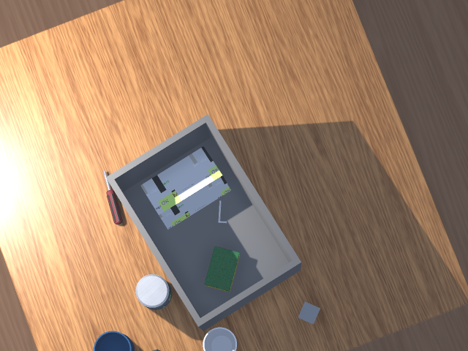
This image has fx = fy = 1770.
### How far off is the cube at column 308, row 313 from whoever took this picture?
About 395 cm.

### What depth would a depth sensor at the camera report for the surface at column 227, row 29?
About 408 cm.

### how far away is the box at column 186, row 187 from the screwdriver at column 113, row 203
About 19 cm.

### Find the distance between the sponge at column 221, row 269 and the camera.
About 397 cm.

